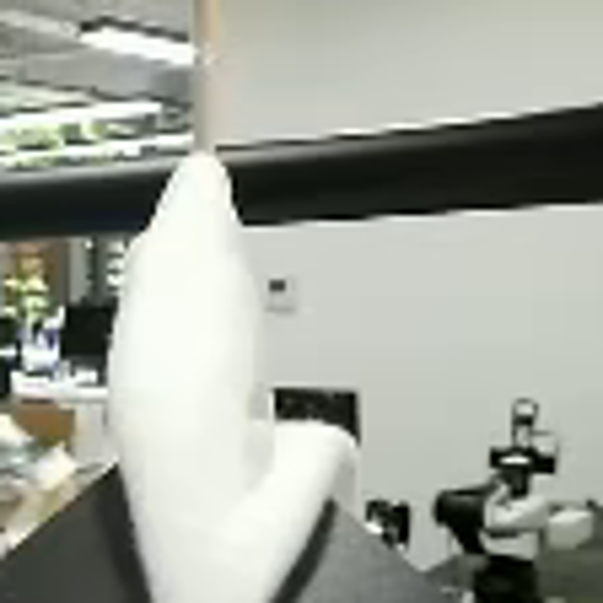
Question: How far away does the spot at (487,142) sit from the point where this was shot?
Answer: That's 34.7 centimetres.

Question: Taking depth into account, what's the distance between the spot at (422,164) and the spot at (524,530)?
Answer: roughly 195.0 centimetres

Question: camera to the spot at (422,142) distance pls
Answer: I'd say 35.6 centimetres.

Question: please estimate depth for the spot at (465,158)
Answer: Somewhere near 34.9 centimetres.

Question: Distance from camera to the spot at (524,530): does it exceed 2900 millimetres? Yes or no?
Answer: No.

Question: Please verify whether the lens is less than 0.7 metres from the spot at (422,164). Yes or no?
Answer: Yes.

